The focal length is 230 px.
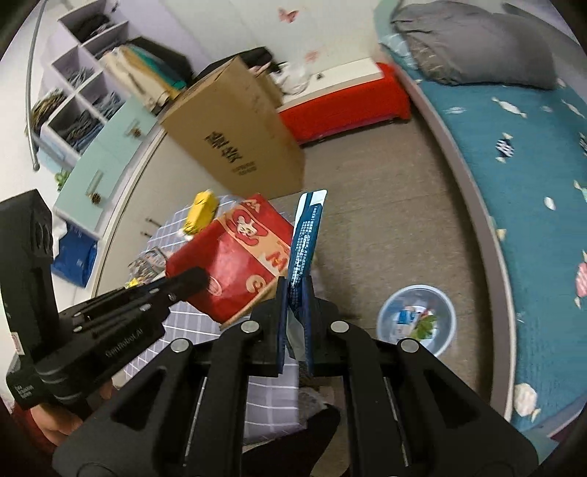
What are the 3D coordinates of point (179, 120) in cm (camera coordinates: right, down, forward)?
(-56.6, -51.3, 91.5)

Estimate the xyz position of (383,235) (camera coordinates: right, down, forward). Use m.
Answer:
(0.415, 0.044, 1.006)

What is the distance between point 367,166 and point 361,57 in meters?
0.808

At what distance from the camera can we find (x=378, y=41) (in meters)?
1.053

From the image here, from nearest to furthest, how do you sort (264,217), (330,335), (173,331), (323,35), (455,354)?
(330,335)
(264,217)
(173,331)
(455,354)
(323,35)

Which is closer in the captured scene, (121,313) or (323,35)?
(121,313)

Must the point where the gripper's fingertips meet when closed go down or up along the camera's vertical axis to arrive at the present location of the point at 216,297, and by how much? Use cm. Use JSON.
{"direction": "down", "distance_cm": 2.1}

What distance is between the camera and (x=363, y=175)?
122.2 centimetres

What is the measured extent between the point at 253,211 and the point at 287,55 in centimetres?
152.7

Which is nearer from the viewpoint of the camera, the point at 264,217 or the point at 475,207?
the point at 264,217

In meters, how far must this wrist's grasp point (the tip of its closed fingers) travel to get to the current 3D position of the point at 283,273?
0.051

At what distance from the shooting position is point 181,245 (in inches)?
19.01

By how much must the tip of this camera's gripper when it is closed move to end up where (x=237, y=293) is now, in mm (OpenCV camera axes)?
(-47, 17, 40)

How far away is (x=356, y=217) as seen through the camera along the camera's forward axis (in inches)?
44.10

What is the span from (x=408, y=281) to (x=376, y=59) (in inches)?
56.06

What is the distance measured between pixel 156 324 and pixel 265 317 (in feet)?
0.191

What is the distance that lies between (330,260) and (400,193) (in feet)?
1.629

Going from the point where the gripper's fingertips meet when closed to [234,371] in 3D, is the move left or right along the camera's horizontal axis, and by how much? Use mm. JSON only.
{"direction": "left", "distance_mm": 19}

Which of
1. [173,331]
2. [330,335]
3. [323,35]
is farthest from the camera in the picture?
[323,35]

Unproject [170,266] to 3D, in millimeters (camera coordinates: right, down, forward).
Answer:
(-98, 32, 157)

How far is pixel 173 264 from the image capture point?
15.8 centimetres

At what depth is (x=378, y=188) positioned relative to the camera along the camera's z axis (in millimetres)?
1140

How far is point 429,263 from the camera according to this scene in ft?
2.756

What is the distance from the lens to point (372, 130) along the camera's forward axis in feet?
4.463

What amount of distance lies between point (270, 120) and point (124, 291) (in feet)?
3.805

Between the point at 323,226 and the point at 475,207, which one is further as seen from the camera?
the point at 323,226

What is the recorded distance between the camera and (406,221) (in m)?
0.983
